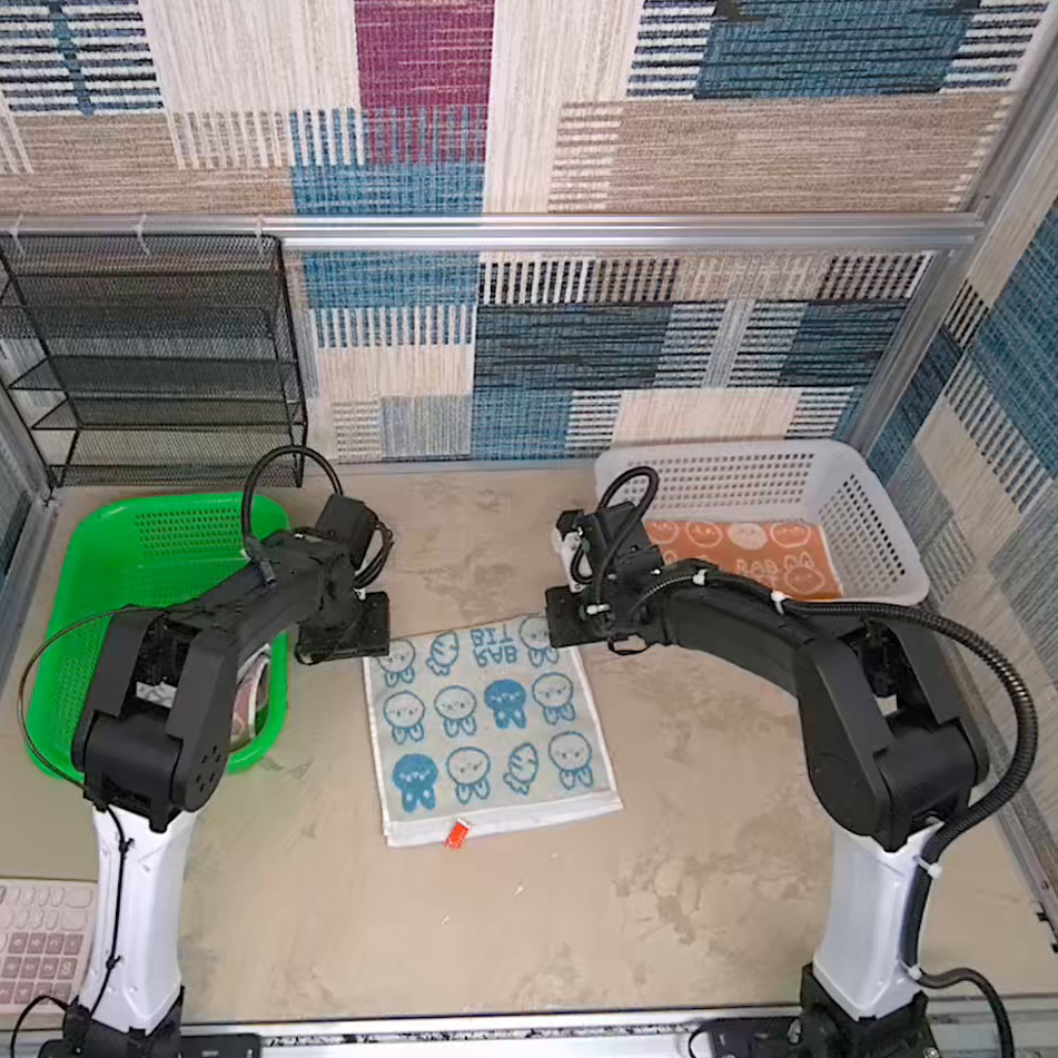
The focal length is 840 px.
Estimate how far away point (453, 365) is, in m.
1.14
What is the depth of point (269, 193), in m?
0.94
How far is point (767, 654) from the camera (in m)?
0.62
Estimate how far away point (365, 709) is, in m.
0.98
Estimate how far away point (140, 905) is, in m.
0.60
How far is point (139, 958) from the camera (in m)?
0.62
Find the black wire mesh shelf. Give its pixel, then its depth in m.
(139, 358), 1.116 m
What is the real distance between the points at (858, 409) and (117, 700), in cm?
107.8
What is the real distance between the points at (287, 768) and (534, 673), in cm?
30.7
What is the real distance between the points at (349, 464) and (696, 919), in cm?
75.1
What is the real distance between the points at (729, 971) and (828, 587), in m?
0.48
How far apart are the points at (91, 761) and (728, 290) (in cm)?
91.4
